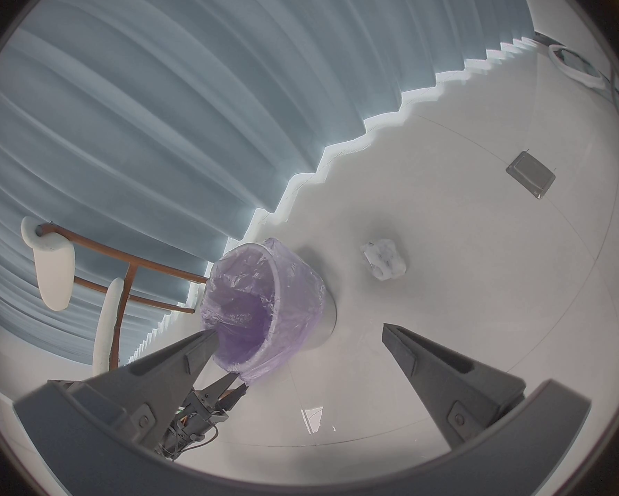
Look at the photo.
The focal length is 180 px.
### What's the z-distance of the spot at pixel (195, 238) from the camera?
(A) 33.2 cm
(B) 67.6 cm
(B) 67.6 cm

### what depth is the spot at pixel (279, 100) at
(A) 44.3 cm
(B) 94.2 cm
(A) 44.3 cm

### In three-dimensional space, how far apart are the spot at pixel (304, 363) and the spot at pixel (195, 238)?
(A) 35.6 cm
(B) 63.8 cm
(B) 63.8 cm

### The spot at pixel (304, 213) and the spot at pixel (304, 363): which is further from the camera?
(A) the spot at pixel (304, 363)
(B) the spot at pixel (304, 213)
(B) the spot at pixel (304, 213)

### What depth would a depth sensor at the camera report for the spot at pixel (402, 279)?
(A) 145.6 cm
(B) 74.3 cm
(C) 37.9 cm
(C) 37.9 cm

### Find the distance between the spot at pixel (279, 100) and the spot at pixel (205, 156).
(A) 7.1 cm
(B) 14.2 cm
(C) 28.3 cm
(C) 28.3 cm

